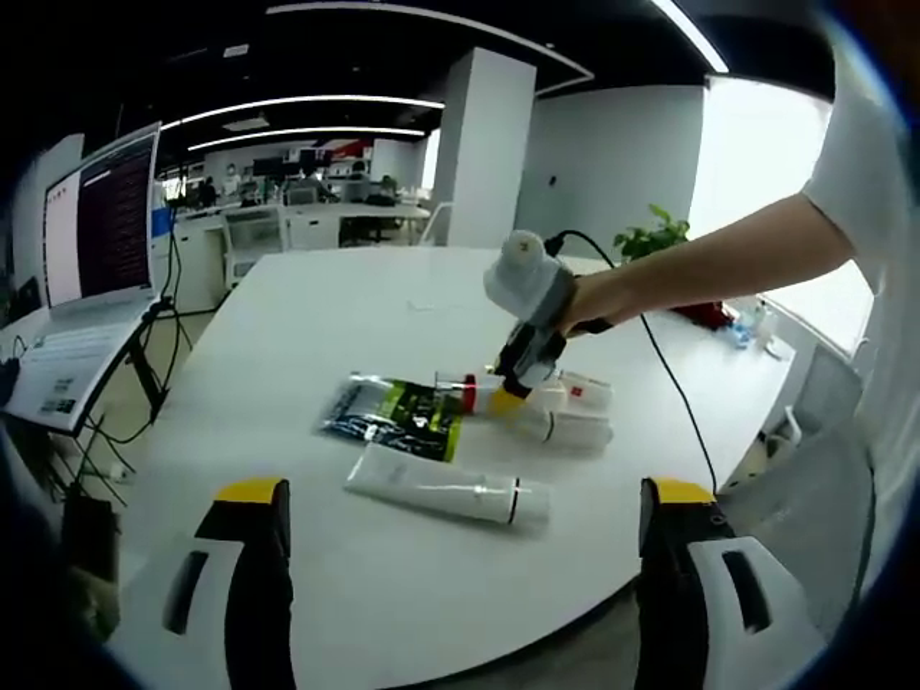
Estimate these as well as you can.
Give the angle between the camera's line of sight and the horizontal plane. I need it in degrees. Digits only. 30
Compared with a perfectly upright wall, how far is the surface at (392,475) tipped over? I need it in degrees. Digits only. 72
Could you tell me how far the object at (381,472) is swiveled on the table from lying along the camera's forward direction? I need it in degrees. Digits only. 81
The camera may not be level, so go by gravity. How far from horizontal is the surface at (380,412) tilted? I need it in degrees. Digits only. 2
